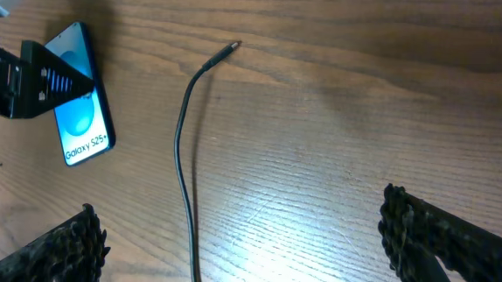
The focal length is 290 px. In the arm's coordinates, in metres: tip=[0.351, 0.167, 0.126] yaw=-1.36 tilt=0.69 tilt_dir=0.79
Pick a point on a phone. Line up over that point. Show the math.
Phone: pixel (86, 128)
Spot straight below the gripper: (304, 190)
Gap right in the picture: about -0.230 m
Gap up in the picture: about 0.054 m
Picture right, in the arm's axes = (cos(yaw), sin(yaw)) = (cos(-1.36), sin(-1.36)) = (0.209, -0.978)
Picture up, in the arm's axes = (-sin(yaw), cos(yaw)) = (0.978, 0.209)
Move = gap right * picture right + gap up * picture up = -0.230 * (0.209, -0.978) + 0.054 * (0.978, 0.209) = (0.005, 0.236) m
New position = tip + move = (0.351, 0.167) + (0.005, 0.236) = (0.356, 0.403) m
Length of the move = sqrt(0.005^2 + 0.236^2) = 0.236 m
Lined up before moving (within 0.02 m)? 0.236 >= 0.02, so no
